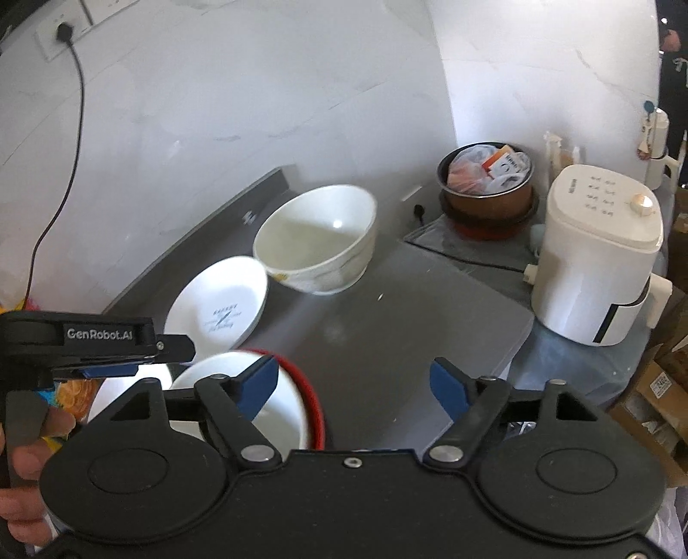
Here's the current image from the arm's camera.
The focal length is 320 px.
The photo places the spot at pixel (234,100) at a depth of 0.457 m.
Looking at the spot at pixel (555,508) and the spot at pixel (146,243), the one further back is the spot at pixel (146,243).
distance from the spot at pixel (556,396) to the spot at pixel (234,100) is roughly 0.578 m
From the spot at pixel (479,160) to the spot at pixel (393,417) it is 0.611 m.
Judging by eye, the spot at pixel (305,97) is 0.534 m from the camera.
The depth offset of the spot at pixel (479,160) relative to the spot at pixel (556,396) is 0.579 m.
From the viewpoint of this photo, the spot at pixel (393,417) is 0.261 m away.
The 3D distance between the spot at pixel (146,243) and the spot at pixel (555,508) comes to 0.596 m.
